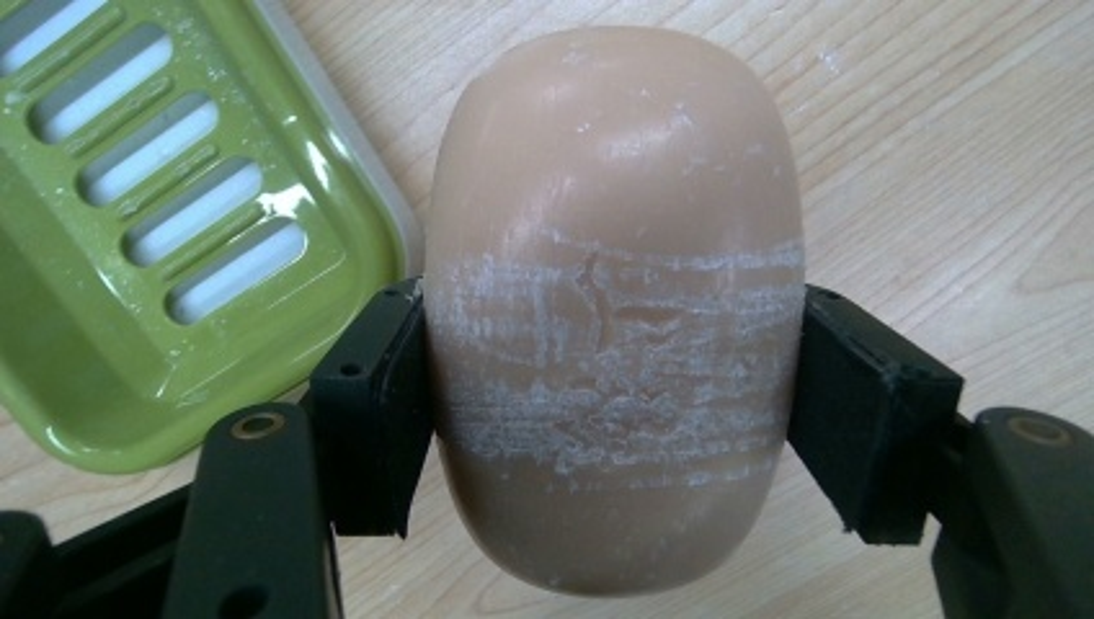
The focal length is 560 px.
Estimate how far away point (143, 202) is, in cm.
13.9
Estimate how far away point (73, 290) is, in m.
0.14
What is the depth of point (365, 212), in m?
0.11
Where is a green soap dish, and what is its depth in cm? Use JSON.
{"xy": [210, 228], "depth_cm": 14.0}
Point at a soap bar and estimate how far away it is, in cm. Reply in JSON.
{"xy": [612, 284], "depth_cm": 6.5}
